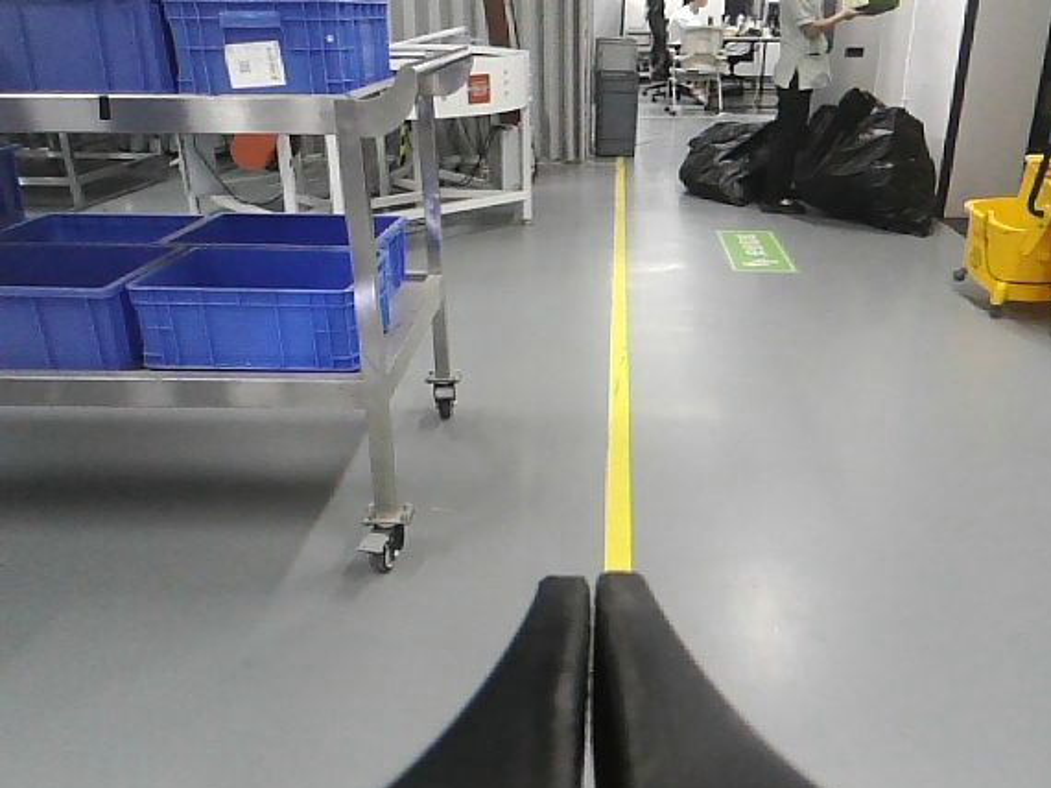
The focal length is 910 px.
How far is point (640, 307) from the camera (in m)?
3.43
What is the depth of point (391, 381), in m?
1.79
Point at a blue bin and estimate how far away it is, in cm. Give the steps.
Pixel: (259, 303)
Edge pixels: (135, 309), (353, 309)
Span in the image = 353 - 135 = 218 px
Real span ≈ 40.9 cm
Distance from the camera = focal length × real span / span in the image = 910 × 40.9 / 218 = 170.7 cm
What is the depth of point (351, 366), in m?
1.75
